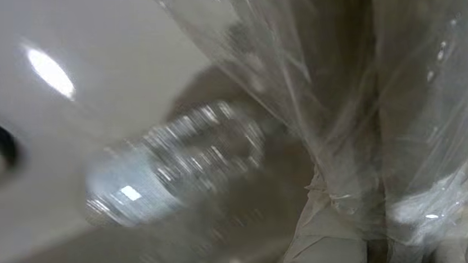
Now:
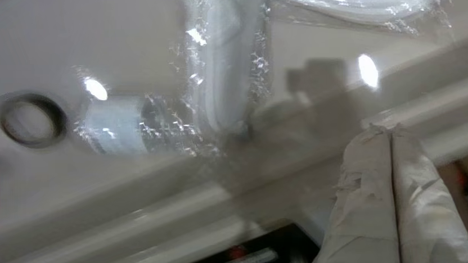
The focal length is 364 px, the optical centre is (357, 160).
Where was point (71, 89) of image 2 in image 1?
[29, 116]
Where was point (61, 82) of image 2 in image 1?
[14, 108]
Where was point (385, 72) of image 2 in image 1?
hidden
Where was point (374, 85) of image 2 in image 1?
hidden
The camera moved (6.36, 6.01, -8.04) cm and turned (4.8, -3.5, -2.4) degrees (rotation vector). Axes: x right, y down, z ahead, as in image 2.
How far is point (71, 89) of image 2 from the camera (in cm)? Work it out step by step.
Match in image 1: (29, 116)
Lens distortion: small
Corrected for the turn = (29, 116) rotated by (-4.8, 3.5, 2.4) degrees = (71, 136)
Disparity in y = 136 - 89 = 47 px
Pixels from centre = 136 - 160 = -24 px
Depth = (focal length * move down - pixels from centre * move ahead) / disparity = (364 * 6.01 - (-24) * (-8.04)) / 47 = (2187.64 - 192.96) / 47 = 1994.68 / 47 = 42.4 cm
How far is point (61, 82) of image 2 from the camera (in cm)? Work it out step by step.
Match in image 1: (14, 108)
Lens distortion: too large to triangulate
Depth by eye ≈ 41.7 cm
